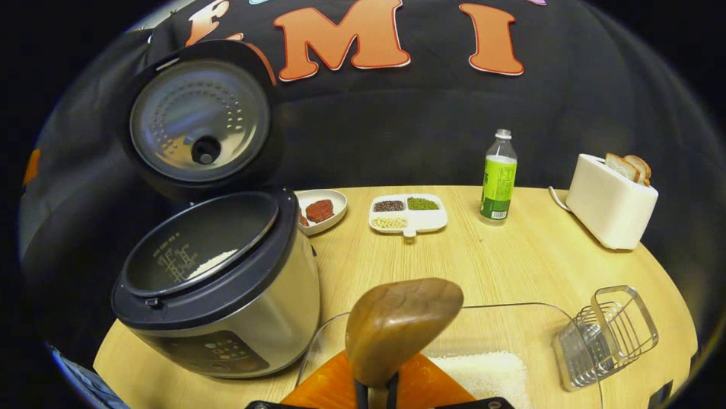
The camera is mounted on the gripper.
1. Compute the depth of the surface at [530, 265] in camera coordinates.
The surface at [530, 265] sits about 30.5 cm away.
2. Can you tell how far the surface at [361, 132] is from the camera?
63.4 cm from the camera.
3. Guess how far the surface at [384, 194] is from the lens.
61.9 cm, roughly.
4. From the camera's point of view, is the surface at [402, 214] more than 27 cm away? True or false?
True
